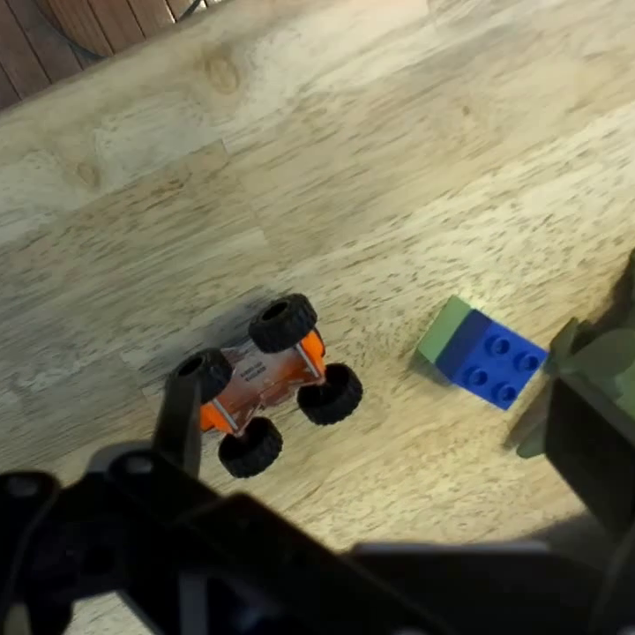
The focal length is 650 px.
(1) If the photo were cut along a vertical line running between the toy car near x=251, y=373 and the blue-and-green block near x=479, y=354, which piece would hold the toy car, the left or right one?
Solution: left
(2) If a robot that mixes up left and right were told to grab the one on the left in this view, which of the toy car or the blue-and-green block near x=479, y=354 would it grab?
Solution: the blue-and-green block
